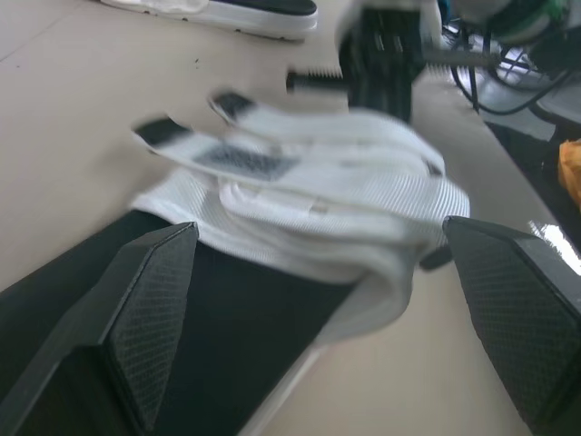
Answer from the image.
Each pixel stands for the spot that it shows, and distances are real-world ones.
The spot at pixel x=240, y=99 lies at a distance from the spot at pixel x=192, y=205 of about 9.3 centimetres.
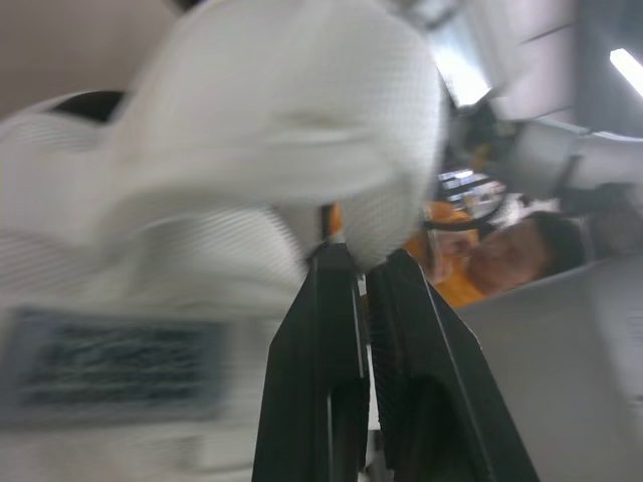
The spot at pixel x=47, y=327 lies at a distance from the spot at pixel x=369, y=205 of about 6.6 centimetres.
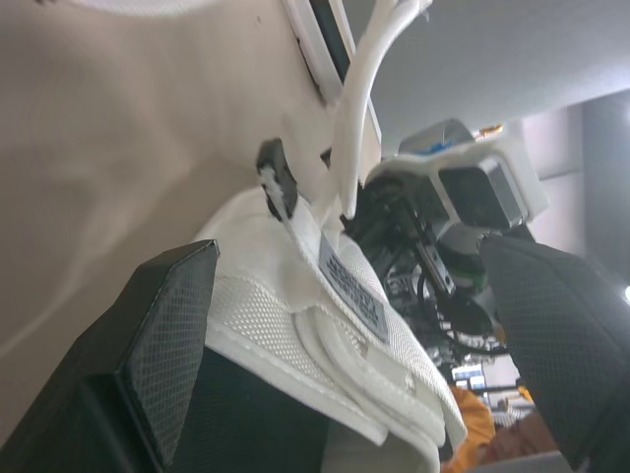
The spot at pixel x=416, y=222 lies at a distance from the spot at pixel x=207, y=76 of about 14.0 centimetres.
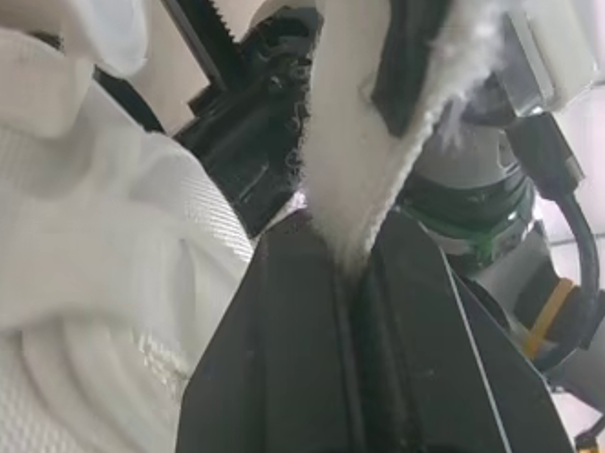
The spot at pixel x=137, y=148 lies at a distance from the spot at pixel x=457, y=307 of about 9.1 centimetres.
